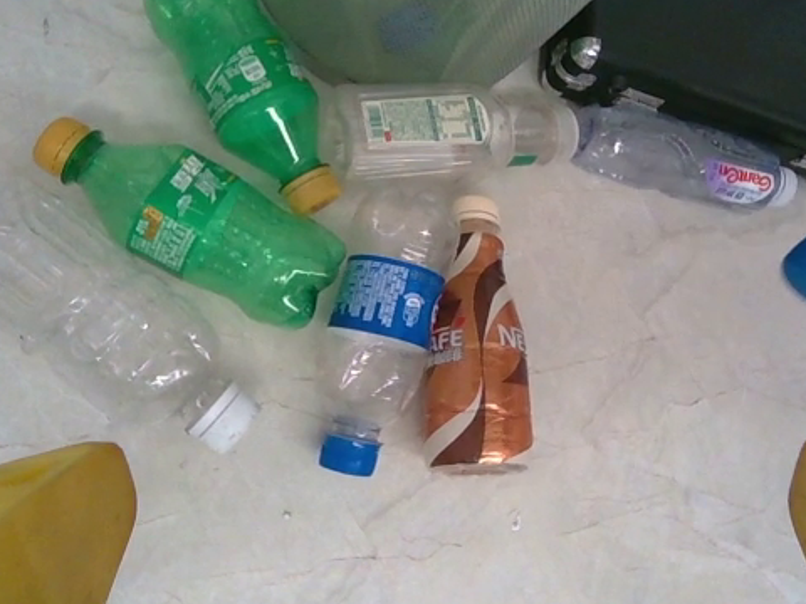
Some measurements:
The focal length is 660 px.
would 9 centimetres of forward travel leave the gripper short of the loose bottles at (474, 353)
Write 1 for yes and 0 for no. 1
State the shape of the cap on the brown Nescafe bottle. Round, like a short cylinder.
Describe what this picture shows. Several plastic bottles, some clear, two green and one brown, lie on a pale marbled floor near a mesh object and a black case, with yellow gripper fingers at the edges.
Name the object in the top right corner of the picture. It is part of a black case with metal fittings.
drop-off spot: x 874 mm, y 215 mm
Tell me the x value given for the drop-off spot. The x value for the drop-off spot is 874 mm.
